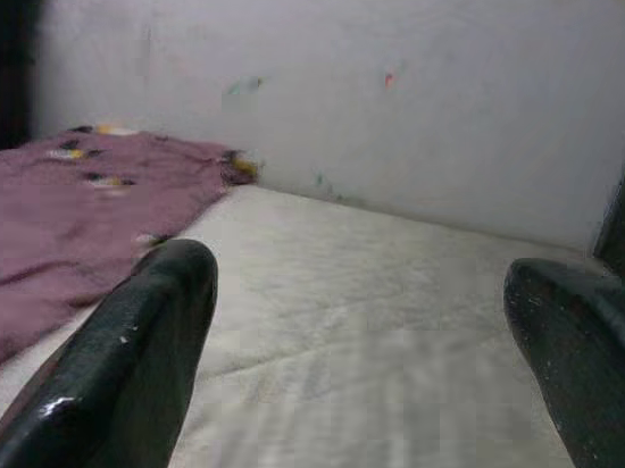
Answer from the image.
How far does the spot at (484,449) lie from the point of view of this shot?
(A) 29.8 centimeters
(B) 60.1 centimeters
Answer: B
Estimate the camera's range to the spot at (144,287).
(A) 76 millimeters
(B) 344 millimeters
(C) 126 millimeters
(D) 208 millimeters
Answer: A
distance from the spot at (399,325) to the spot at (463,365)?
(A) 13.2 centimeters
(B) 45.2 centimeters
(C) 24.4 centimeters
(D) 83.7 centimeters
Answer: A
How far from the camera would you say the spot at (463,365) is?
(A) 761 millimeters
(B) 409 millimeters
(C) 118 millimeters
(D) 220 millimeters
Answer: A
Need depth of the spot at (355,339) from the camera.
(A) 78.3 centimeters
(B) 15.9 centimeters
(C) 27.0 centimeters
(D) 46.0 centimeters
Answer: A
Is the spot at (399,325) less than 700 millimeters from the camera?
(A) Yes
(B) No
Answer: B
